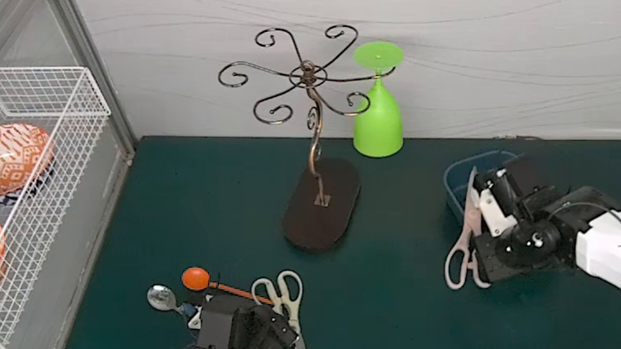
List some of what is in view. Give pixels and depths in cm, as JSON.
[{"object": "white hello kitty spoon", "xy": [161, 298], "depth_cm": 98.8}, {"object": "green plastic goblet", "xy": [379, 119], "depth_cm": 94.5}, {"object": "copper cup holder stand", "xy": [321, 213], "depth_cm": 110.8}]
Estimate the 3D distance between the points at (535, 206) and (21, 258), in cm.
56.3
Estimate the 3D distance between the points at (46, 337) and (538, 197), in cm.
81.7
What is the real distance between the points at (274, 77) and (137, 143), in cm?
50.8
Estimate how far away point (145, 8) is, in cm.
102.3
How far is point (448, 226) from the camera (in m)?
1.124
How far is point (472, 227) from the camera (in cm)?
91.4
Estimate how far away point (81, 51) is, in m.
1.055
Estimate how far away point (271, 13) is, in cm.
106.4
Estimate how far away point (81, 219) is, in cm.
114.5
